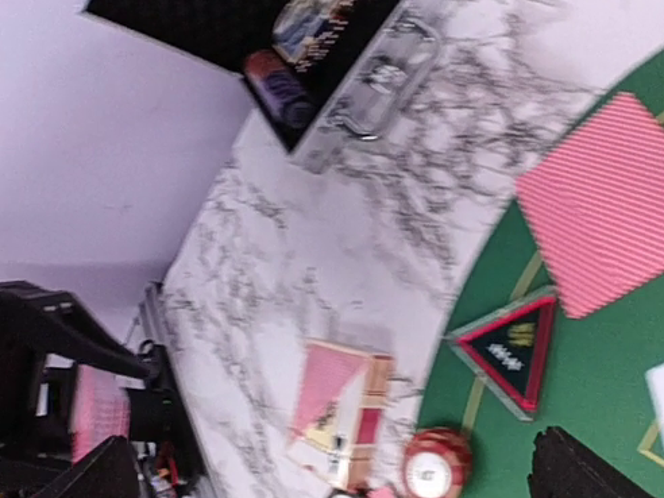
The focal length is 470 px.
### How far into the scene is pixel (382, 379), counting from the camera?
Around 28.4 cm.

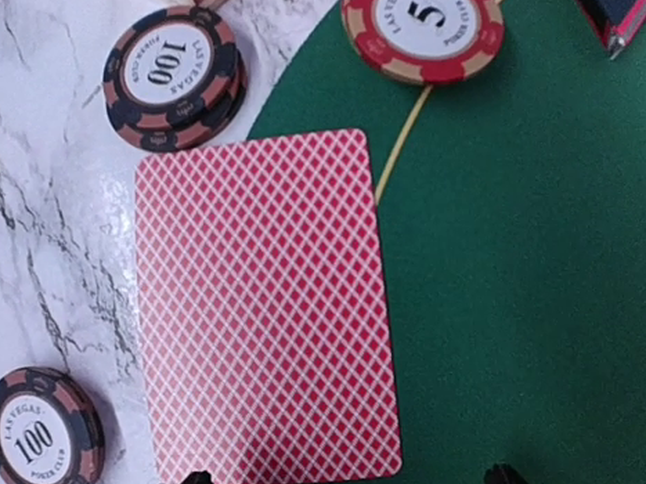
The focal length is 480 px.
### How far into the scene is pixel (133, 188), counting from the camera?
Around 12.6 cm.

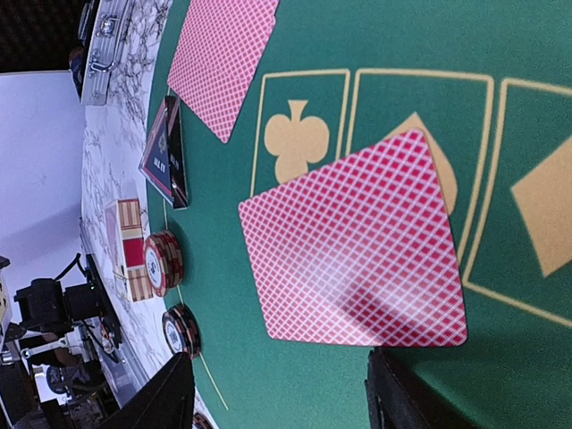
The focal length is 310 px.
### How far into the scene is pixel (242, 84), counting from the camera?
Around 13.0 cm.

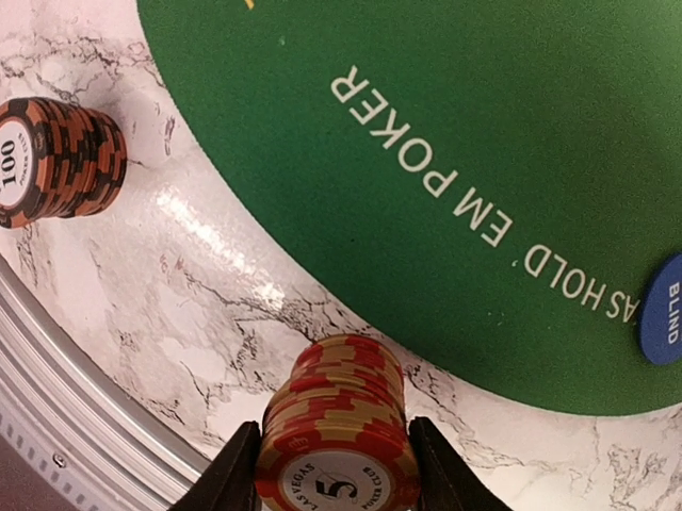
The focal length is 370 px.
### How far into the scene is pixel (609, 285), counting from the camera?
Around 10.8 cm.

